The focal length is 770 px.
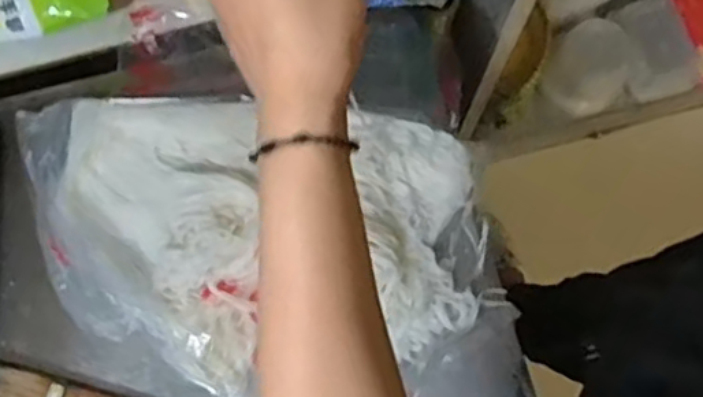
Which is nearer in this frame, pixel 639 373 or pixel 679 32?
pixel 639 373

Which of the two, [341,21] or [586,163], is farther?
[586,163]

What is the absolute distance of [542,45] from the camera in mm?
1235

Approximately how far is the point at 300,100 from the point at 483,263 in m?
0.377

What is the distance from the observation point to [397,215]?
0.671 m

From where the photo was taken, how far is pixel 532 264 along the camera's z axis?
138.3cm

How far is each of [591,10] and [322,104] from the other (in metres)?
1.136

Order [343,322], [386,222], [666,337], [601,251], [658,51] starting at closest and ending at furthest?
[343,322] → [666,337] → [386,222] → [658,51] → [601,251]

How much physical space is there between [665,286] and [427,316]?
0.194m

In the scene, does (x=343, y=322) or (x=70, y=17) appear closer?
(x=343, y=322)

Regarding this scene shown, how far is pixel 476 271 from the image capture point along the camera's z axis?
66.2cm

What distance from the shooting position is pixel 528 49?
1.231 meters

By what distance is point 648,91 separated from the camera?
1.259 metres

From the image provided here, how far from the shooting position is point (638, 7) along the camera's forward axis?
127.1cm

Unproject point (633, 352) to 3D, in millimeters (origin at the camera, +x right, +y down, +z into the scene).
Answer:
(174, 95, 487)

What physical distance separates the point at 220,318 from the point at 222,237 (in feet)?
0.227

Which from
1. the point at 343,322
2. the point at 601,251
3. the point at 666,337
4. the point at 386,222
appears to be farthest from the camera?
the point at 601,251

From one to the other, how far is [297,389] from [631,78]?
1080 millimetres

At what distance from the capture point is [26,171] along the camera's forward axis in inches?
27.15

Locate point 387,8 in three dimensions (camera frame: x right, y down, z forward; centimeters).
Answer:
(3.3, -17.5, 72.6)

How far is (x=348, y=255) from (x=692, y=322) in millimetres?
253

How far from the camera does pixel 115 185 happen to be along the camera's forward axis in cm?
67.9

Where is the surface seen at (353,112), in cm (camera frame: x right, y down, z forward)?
(0.1, -7.5, 68.4)
